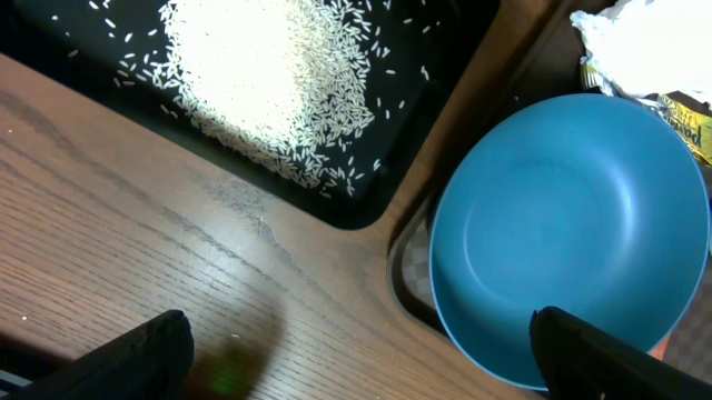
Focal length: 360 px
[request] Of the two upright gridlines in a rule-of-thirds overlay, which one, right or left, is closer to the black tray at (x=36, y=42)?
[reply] Left
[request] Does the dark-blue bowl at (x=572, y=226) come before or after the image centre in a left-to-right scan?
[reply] After
